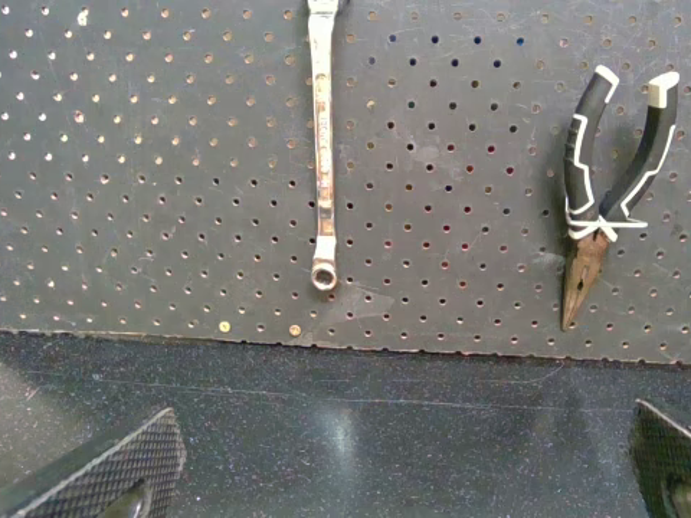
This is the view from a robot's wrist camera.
Figure out the distance from the fingertips to the wrench located at (x=321, y=144). (Unit: inches) Don't use digits. -> nine inches
